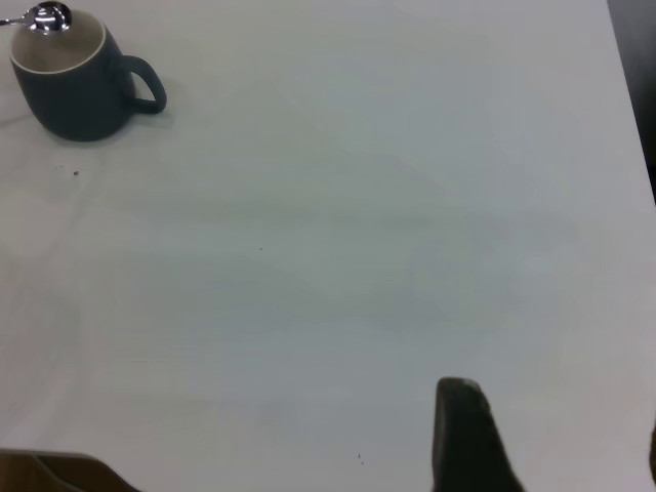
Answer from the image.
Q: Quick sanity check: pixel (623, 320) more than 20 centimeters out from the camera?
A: Yes.
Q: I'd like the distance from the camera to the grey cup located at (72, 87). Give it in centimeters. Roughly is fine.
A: Approx. 52 centimeters.
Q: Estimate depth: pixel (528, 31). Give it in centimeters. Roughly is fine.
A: Approx. 65 centimeters.
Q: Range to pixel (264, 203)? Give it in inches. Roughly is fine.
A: Approx. 22 inches.
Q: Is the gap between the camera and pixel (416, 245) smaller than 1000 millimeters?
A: Yes.
